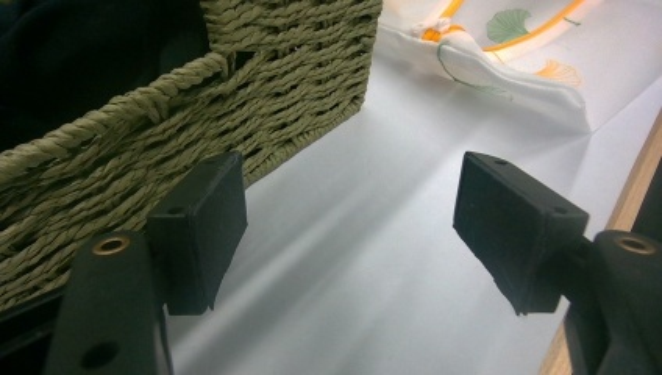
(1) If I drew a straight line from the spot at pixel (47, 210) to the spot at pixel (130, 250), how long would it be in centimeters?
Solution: Approx. 5 cm
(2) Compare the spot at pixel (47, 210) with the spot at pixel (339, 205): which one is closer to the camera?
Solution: The spot at pixel (47, 210)
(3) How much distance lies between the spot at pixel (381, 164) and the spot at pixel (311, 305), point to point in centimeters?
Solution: Approx. 8 cm
